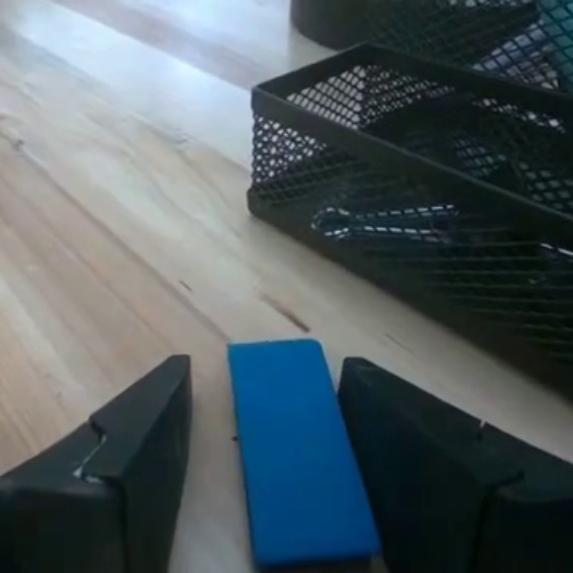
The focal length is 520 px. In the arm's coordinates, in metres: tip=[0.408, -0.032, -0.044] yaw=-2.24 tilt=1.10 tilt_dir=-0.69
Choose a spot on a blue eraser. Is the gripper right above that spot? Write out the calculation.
Blue eraser: at (296, 446)
Where the gripper would land: (268, 376)
Gap right in the picture ≈ 0.003 m
Gap up in the picture ≈ -0.019 m
Picture right, in the arm's axes = (cos(yaw), sin(yaw)) = (cos(-2.24), sin(-2.24)) = (-0.620, -0.784)
Picture up, in the arm's axes = (-sin(yaw), cos(yaw)) = (0.784, -0.620)
Move = gap right × picture right + gap up × picture up = 0.003 × (-0.620, -0.784) + (-0.019) × (0.784, -0.620) = (-0.017, 0.009) m
Goal = tip + move = (0.408, -0.032) + (-0.017, 0.009) = (0.391, -0.023) m
Length of the move = √((-0.017)² + 0.009²) = 0.019 m
Lined up (within 0.02 m)? 0.019 < 0.02, so yes
